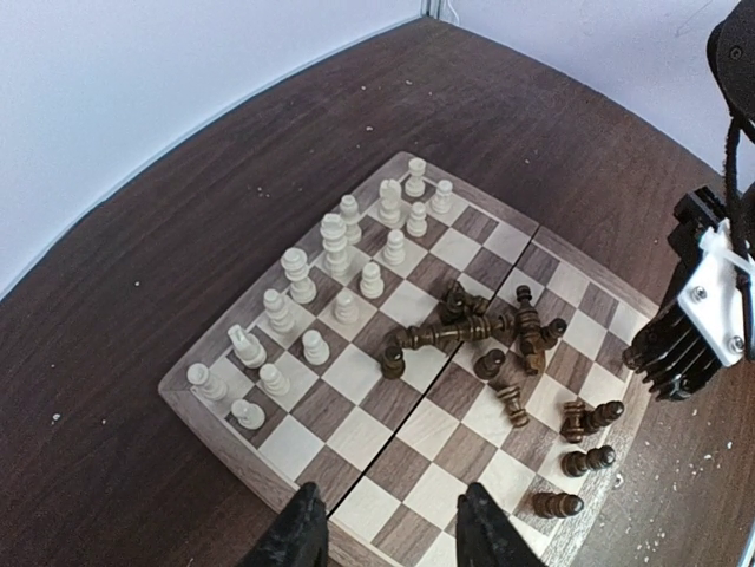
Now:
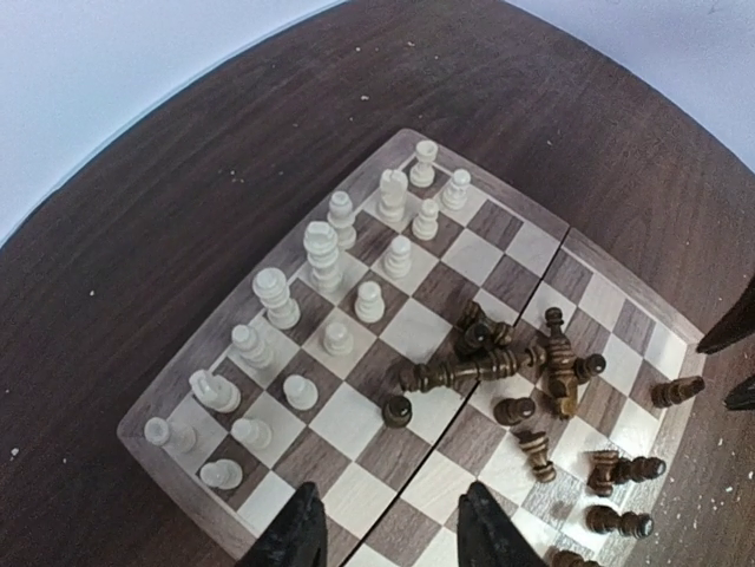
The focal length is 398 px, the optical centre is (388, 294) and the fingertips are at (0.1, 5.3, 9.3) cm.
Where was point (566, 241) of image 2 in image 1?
[536, 237]
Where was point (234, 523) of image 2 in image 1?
[254, 459]
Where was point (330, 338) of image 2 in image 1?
[340, 305]
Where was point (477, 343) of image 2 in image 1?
[456, 308]
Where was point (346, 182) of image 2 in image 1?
[353, 193]
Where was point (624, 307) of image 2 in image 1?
[588, 289]
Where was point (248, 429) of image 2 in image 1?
[271, 380]
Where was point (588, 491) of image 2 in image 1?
[560, 440]
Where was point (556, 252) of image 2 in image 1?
[527, 245]
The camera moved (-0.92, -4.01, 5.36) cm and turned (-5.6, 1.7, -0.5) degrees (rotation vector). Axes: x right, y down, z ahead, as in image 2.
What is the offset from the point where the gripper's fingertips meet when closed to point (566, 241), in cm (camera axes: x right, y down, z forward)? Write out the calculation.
Match in image 1: (536, 237)
Lens distortion: small
With the camera's turn undone = (536, 237) rotated by (5.6, -1.7, 0.5) degrees = (526, 199)
Shift in y = 199 − 241 = -42 px
Pixels from centre = 199 − 294 = -95 px
Depth = (focal length × move down − pixels from centre × move ahead) ÷ shift = (398 × (-4.01) − (-95) × 5.36) ÷ (-42) = (-1595.98 − (-509.2)) ÷ (-42) = -1086.78 ÷ (-42) = 25.9 cm
Right of the camera ≈ 12.6 cm
Down from the camera ≈ -3.8 cm
Offset = (right, down, depth) − fingertips = (12.6, -3.8, 25.9) − (0.1, 5.3, 9.3) = (12.5, -9.1, 16.6) cm
Between the fingers? no
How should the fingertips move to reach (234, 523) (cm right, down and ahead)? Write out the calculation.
Match in image 1: (254, 459)
Lens distortion: too large to triangulate
Depth by eye ≈ 17.1 cm
Right of the camera ≈ -7.9 cm
Down from the camera ≈ 11.7 cm
Offset = (right, down, depth) − fingertips = (-7.9, 11.7, 17.1) − (0.1, 5.3, 9.3) = (-8.0, 6.4, 7.8) cm
Between the fingers? no
